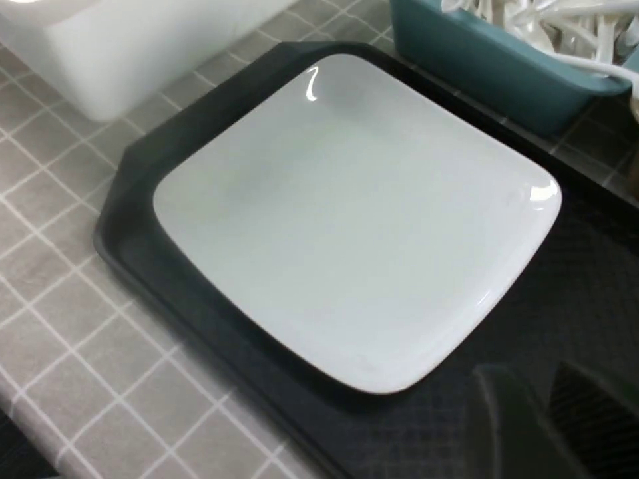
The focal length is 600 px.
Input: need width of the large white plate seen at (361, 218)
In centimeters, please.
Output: 24.7 cm.
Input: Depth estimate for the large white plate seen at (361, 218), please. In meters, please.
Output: 0.457 m.
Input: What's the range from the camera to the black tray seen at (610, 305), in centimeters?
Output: 43.0 cm.
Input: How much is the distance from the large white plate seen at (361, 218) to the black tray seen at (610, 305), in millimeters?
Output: 187 mm.
